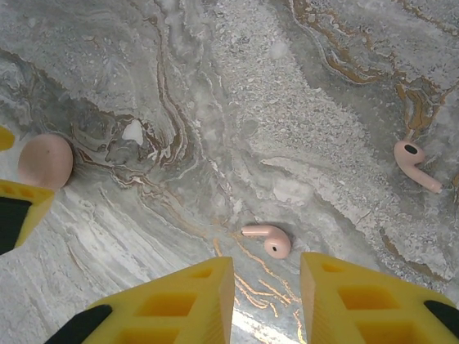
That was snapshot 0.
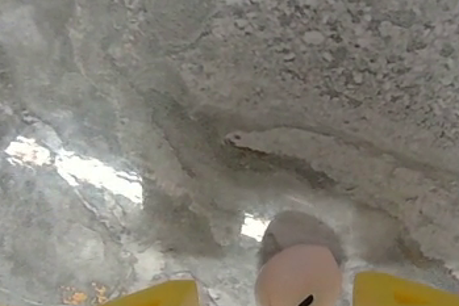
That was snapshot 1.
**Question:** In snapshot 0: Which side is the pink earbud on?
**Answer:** Right.

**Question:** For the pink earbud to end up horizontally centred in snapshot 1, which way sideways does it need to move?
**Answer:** Left.

